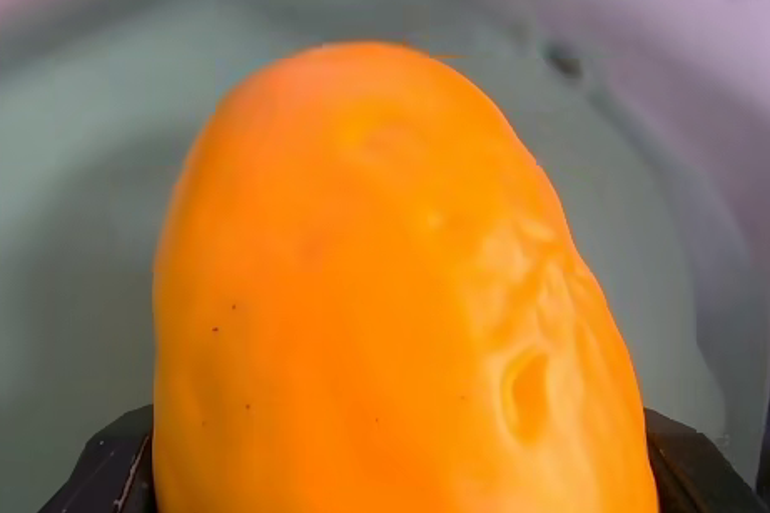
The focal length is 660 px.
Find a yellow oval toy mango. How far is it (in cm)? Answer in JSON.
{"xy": [408, 418], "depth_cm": 5.8}
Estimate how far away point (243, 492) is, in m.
0.060
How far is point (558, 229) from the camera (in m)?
0.074
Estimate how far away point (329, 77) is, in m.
0.075
